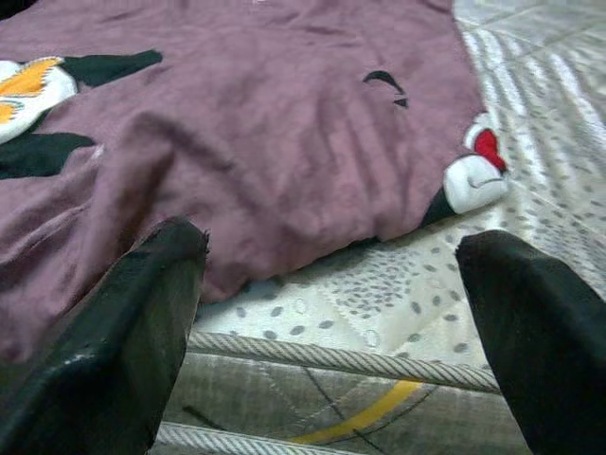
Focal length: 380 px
Question: Tell me the distance between the camera and point (371, 369).
Answer: It's roughly 21.9 cm from the lens.

Question: between point (327, 207) and point (504, 361) which is further from camera
Answer: Point (327, 207) is deeper.

Question: Point (224, 324) is how far from the camera?
Answer: That's 23.1 cm.

